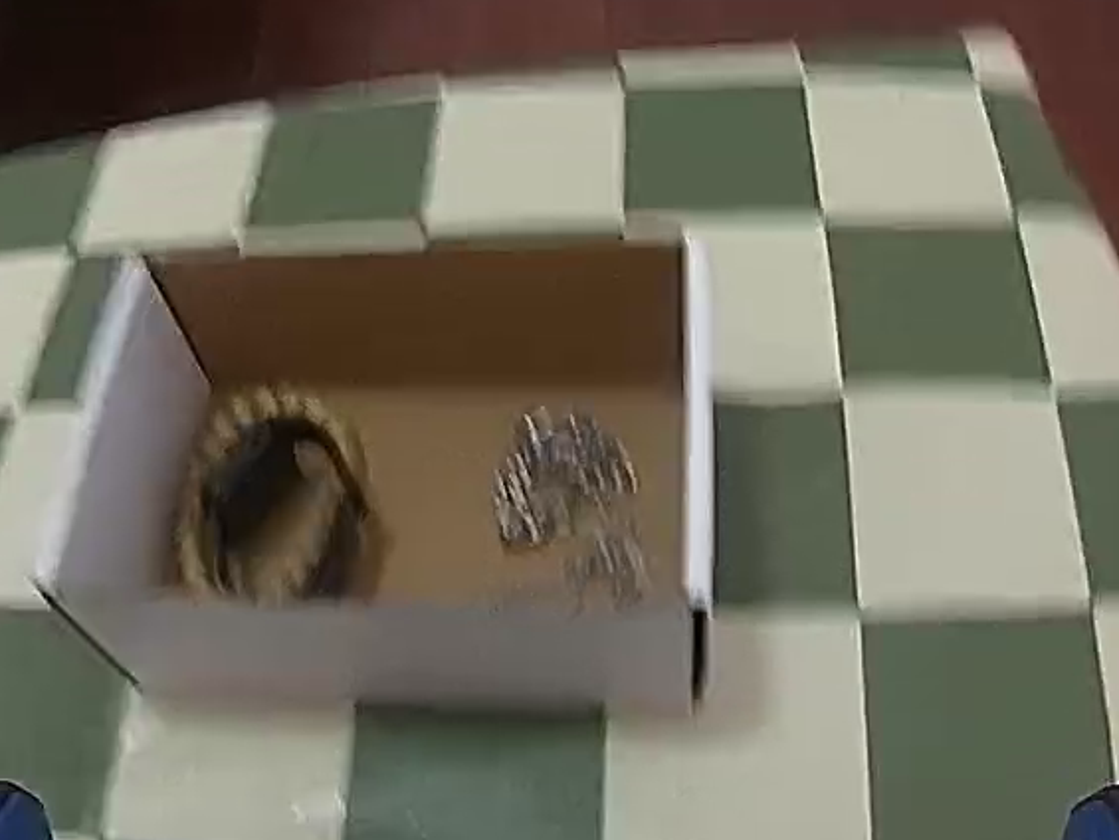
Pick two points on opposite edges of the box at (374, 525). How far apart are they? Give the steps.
True span ≈ 13.1 cm
Opposite edges: (374, 252), (374, 700)
Apparent span = 700 − 252 = 448 px
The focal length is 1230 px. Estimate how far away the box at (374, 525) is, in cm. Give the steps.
Depth = focal length × true span / apparent span = 1230 × 13.1 / 448 = 36.0 cm
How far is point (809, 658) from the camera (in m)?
0.343
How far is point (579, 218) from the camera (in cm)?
44.2
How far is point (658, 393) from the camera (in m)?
0.394
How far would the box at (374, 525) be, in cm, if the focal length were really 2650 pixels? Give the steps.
Depth = focal length × true span / apparent span = 2650 × 13.1 / 448 = 77.5 cm
